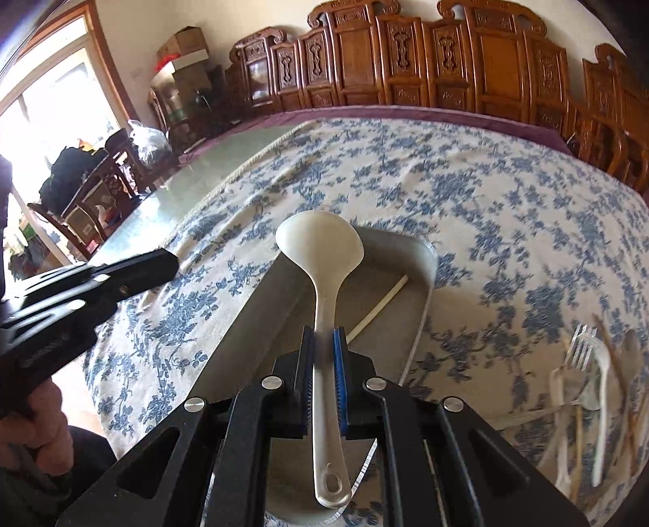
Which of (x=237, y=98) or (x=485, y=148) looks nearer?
(x=485, y=148)

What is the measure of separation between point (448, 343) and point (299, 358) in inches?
5.40

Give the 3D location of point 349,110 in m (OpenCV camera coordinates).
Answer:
(0.125, -0.787, 1.012)

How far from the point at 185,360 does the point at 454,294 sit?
270 millimetres

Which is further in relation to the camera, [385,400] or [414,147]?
[414,147]

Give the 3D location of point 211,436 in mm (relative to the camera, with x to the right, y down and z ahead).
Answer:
(-35, 52, 61)

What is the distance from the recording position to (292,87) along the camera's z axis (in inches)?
46.94

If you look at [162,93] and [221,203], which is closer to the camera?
[221,203]

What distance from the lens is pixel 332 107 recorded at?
3.753ft

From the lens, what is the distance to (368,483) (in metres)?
0.12

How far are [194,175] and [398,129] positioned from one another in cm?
54.5

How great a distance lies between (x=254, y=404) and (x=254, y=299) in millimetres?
123

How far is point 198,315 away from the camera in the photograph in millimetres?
256

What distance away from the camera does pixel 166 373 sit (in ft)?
0.70

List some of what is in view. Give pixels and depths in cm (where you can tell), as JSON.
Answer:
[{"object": "tablecloth", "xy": [487, 202], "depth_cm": 26.2}, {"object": "serving spoon", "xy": [325, 259], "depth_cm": 13.6}, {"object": "chopstick", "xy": [377, 310], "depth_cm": 20.9}, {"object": "tray", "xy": [428, 276]}]

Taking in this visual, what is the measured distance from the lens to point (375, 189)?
32.5 cm

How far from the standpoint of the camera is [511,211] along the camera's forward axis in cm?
24.5

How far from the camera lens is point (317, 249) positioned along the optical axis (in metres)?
0.14
